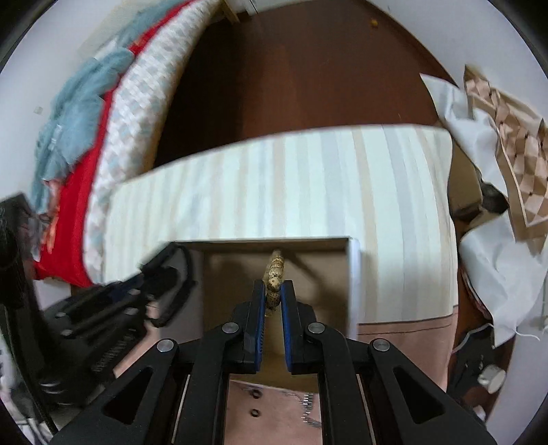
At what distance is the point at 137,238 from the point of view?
30.6cm

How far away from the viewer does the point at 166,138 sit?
0.994 metres

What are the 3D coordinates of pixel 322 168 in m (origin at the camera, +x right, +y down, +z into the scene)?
(0.056, -0.070, 0.221)

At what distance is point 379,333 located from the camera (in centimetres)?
17.4

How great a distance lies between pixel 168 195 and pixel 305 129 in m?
0.623

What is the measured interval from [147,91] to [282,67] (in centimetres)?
73.0

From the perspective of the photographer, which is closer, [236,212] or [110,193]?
[236,212]

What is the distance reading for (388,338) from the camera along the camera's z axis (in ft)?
0.555

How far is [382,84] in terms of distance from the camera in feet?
2.153

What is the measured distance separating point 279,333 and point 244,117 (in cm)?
89.6

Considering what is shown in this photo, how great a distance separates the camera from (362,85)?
2.245ft

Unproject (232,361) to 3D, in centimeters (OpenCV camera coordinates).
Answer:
(-1.4, 4.5, 6.2)

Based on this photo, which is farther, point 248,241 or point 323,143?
point 323,143

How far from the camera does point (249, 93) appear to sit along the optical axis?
2.818ft

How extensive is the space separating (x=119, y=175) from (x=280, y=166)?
382mm

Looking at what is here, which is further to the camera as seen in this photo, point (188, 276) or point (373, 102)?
point (373, 102)

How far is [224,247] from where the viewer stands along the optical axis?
0.215m
